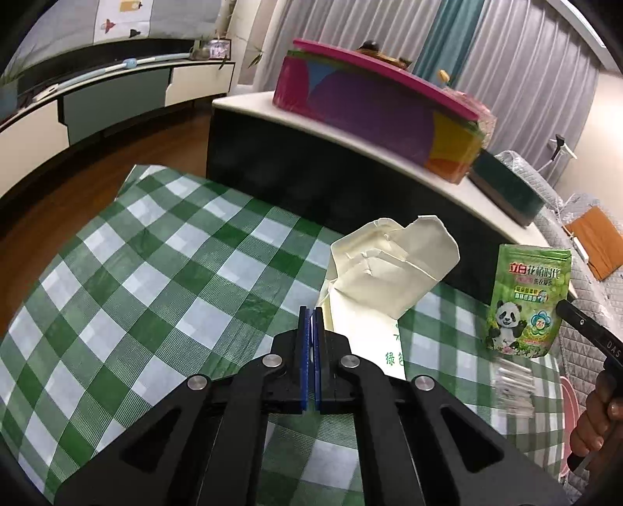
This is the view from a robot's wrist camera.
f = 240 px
**Question:** Where along the depth axis is point x=265, y=99, counting from the camera in m? No need to be exact. Return JSON.
**Answer:** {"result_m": 0.26}

**Question:** Where along the depth axis is point x=258, y=198, counting from the camera in m? No need to be exact. Return JSON.
**Answer:** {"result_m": 0.27}

**Question:** Where along the depth axis is point x=135, y=412, counting from the camera in m? No need to be exact. Return JSON.
**Answer:** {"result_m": 0.09}

**Question:** Where along the depth axis is point x=366, y=68, counting from the camera in m? No need to be exact. Return JSON.
**Answer:** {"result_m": 0.17}

**Question:** Where along the depth axis is point x=416, y=200, counting from the camera in m? No need to be exact. Return JSON.
**Answer:** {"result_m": 0.22}

**Question:** Where along the depth axis is point x=140, y=101, counting from the camera in m? No need to be exact. Return JSON.
**Answer:** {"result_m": 0.71}

